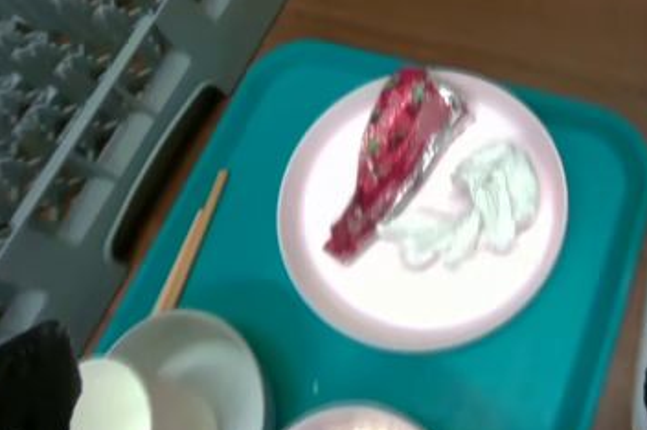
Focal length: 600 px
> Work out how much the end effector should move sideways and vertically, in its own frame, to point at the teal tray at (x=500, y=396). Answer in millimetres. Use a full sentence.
The alignment correction needed for the teal tray at (x=500, y=396) in gripper coordinates is 79 mm to the right and 200 mm down.
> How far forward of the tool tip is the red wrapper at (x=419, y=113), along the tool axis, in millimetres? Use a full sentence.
Along the gripper's pointing direction, the red wrapper at (x=419, y=113) lies ahead of the fingertips by 290 mm.
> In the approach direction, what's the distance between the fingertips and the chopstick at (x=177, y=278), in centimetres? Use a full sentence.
The fingertips would come level with the chopstick at (x=177, y=278) after a forward move of 27.0 cm.
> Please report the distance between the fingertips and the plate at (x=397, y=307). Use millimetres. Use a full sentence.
The plate at (x=397, y=307) lies roughly 280 mm from the fingertips.
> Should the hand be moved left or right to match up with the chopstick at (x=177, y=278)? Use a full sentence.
In this image, the chopstick at (x=177, y=278) sits on the gripper's left.
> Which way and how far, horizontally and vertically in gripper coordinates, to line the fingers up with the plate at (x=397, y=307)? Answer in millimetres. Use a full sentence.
In the gripper's own frame, pointing the fingers straight at the plate at (x=397, y=307) calls for a shift of 22 mm to the right and 175 mm down.
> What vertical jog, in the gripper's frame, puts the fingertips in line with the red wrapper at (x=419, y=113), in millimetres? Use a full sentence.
The up/down offset of the red wrapper at (x=419, y=113) from the tool axis, in the end effector's frame, is 76 mm down.
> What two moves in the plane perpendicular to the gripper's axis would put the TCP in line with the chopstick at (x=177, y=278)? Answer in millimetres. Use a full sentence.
The alignment correction needed for the chopstick at (x=177, y=278) in the gripper's frame is 131 mm to the left and 195 mm down.
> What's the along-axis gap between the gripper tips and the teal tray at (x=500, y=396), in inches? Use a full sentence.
Depth-wise, along the approach, the teal tray at (x=500, y=396) lies in front of the fingers by 6.8 in.
